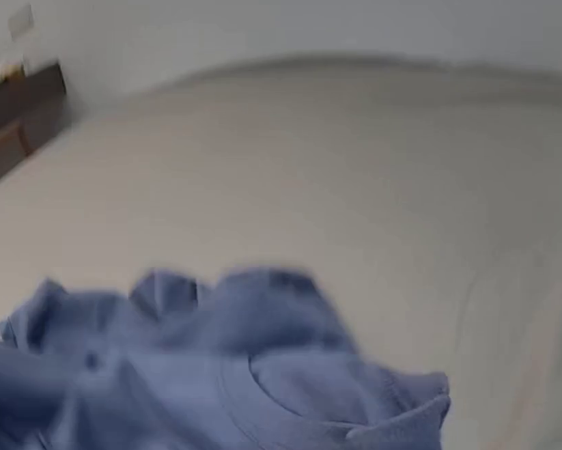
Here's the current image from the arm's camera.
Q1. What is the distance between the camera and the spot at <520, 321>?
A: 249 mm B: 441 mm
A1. A

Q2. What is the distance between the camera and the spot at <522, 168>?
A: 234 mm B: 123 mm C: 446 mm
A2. C

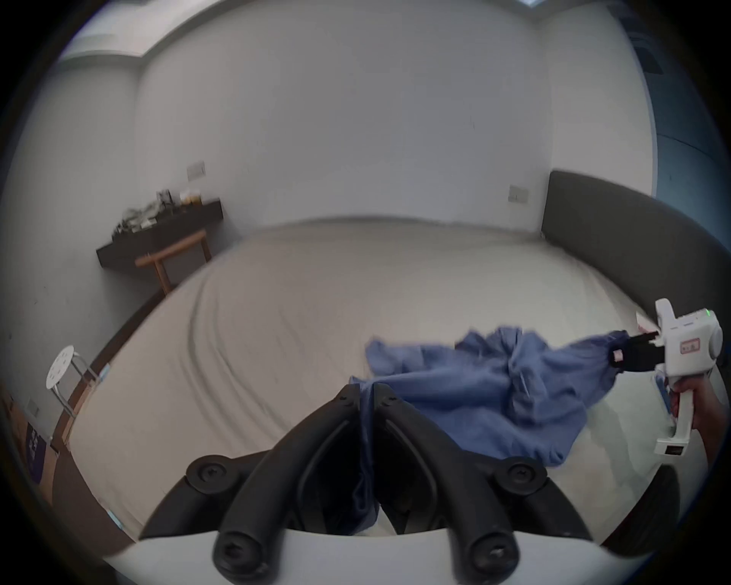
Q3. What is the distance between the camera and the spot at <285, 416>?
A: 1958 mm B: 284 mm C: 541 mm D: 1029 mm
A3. B

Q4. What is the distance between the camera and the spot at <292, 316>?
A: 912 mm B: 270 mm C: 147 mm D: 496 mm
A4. D

